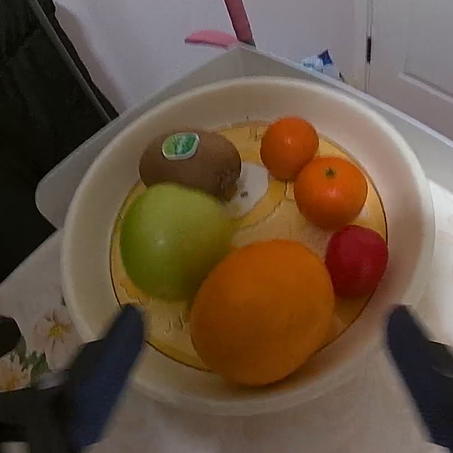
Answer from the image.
With col = int(2 * x / width), which index would the orange near 330,187 get, column 0 or column 1? Answer: column 1
If the green apple tows the orange near 330,187 behind it, which way is the pair heading in the image, right or left? Answer: left
After turning this image 90 degrees to the left, is the white bowl near 339,117 in the bottom or top half? Answer: top
In a left-to-right mirrored copy of this picture, which half holds the part of the white bowl near 339,117: right or left? Answer: left
